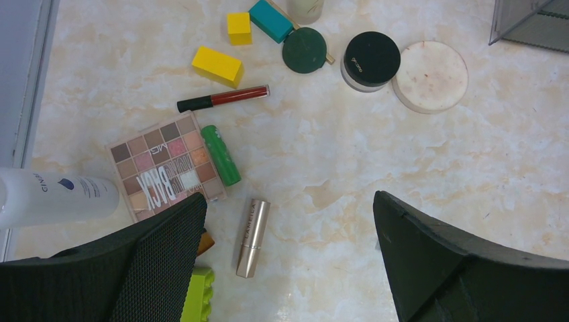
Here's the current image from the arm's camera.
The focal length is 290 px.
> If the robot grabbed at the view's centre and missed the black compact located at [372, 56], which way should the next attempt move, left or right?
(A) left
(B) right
(B) right
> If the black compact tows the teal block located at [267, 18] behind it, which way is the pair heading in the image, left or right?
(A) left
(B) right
(B) right
